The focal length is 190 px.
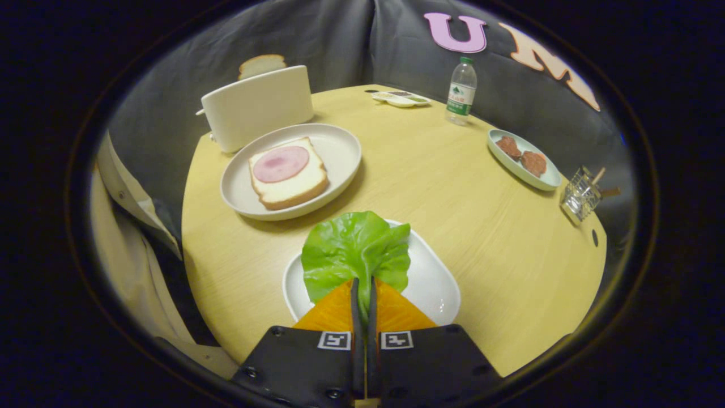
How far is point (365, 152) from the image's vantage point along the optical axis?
1.019ft

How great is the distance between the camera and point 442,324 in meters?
0.136

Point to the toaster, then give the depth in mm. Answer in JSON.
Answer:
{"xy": [257, 105], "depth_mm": 246}

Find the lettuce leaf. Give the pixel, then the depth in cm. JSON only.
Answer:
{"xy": [354, 249], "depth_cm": 15.3}

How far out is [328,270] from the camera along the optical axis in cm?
15.3

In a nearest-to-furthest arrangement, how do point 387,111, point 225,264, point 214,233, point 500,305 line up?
1. point 500,305
2. point 225,264
3. point 214,233
4. point 387,111

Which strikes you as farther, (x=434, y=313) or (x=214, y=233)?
(x=214, y=233)

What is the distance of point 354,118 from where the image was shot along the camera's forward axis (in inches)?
15.81

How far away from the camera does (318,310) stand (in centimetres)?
9.5

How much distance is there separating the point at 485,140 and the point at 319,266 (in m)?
0.450

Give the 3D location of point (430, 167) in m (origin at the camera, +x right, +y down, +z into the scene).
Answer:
(0.102, -0.082, 0.285)

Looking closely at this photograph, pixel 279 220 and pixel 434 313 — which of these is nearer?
pixel 434 313

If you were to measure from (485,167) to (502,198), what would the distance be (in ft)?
0.270

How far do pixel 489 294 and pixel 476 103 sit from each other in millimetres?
693

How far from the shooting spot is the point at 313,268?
6.14 inches

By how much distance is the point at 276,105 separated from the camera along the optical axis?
272mm

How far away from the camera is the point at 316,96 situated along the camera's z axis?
0.532m

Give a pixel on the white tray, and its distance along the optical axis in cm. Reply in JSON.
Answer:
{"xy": [436, 283], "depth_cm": 16.6}

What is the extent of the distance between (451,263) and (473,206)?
104 millimetres

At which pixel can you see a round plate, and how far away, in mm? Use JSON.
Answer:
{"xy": [340, 147], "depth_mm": 274}

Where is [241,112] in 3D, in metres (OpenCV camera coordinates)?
(-0.234, -0.209, 0.232)
